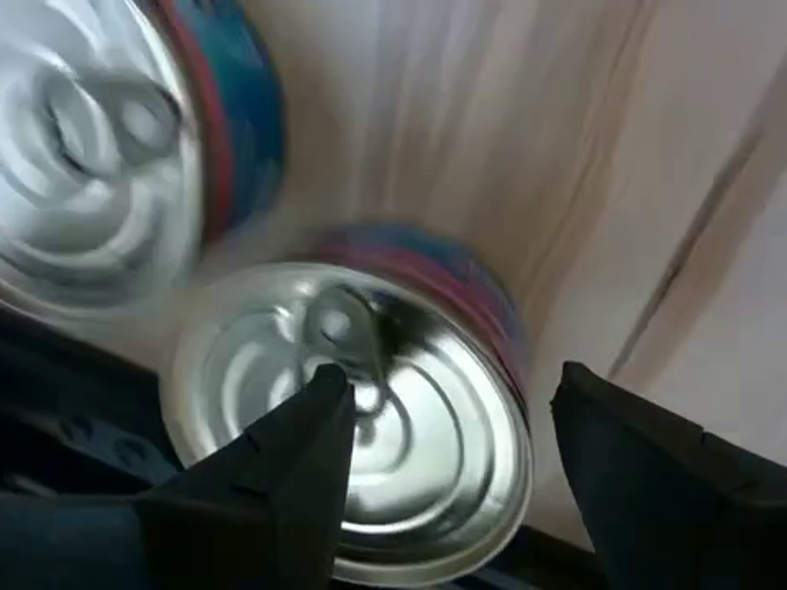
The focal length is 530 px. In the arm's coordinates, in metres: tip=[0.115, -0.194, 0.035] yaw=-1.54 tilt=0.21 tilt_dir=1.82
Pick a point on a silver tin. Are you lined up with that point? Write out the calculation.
Silver tin: at (423, 435)
Spot straight below the gripper: (455, 383)
Gap right in the picture ≈ -0.007 m
Gap up in the picture ≈ -0.015 m
Picture right, in the arm's axes = (cos(yaw), sin(yaw)) = (cos(-1.54), sin(-1.54)) = (0.031, -1.000)
Picture up, in the arm's axes = (-sin(yaw), cos(yaw)) = (1.000, 0.031)
Move = gap right × picture right + gap up × picture up = -0.007 × (0.031, -1.000) + (-0.015) × (1.000, 0.031) = (-0.015, 0.007) m
Target = tip + move = (0.115, -0.194) + (-0.015, 0.007) = (0.100, -0.187) m
Length of the move = √((-0.015)² + 0.007²) = 0.017 m
Lined up (within 0.02 m)? 0.017 < 0.02, so yes
